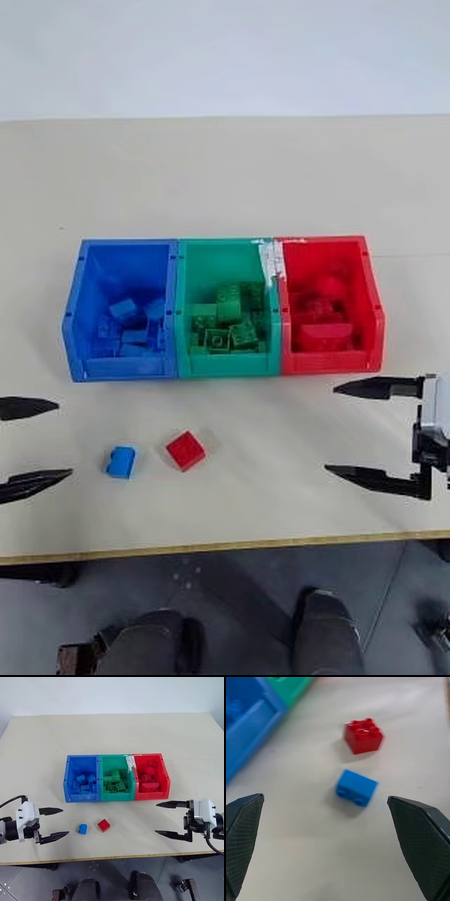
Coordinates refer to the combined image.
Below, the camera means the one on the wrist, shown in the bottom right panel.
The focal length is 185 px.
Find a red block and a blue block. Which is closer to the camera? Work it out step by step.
Red block: pixel (364, 735), depth ≈ 18.8 cm
Blue block: pixel (356, 787), depth ≈ 15.8 cm
Compare the depths: 15.8 < 18.8
Closer: blue block
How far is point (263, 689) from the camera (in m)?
0.180
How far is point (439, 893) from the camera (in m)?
0.063
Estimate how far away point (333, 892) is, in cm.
11.7
